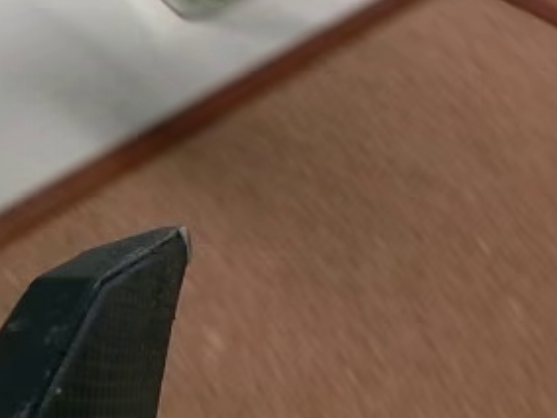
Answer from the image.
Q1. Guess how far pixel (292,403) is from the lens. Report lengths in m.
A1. The camera is 0.235 m from pixel (292,403).

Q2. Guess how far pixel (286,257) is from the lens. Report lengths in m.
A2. The camera is 0.275 m from pixel (286,257).

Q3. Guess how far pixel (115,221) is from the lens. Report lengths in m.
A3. The camera is 0.307 m from pixel (115,221).

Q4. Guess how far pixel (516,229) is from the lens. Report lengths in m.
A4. The camera is 0.260 m from pixel (516,229).

